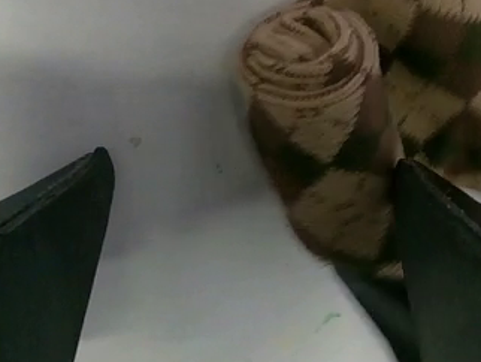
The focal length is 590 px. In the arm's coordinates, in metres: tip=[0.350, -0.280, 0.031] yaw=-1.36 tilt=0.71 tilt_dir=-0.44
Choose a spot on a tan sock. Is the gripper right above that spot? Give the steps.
Tan sock: at (417, 59)
Spot straight below the gripper: (221, 141)
Gap right in the image: about 0.049 m
Gap up in the image: about 0.024 m
Image right, in the arm's axes = (cos(yaw), sin(yaw)) = (cos(-1.36), sin(-1.36)) = (0.209, -0.978)
Image up, in the arm's axes = (-sin(yaw), cos(yaw)) = (0.978, 0.209)
Move = gap right * image right + gap up * image up = 0.049 * (0.209, -0.978) + 0.024 * (0.978, 0.209) = (0.034, -0.043) m
Goal = tip + move = (0.350, -0.280) + (0.034, -0.043) = (0.384, -0.323) m
Distance to move = sqrt(0.034^2 + (-0.043)^2) = 0.055 m
Lined up (within 0.02 m)? 0.055 >= 0.02, so no
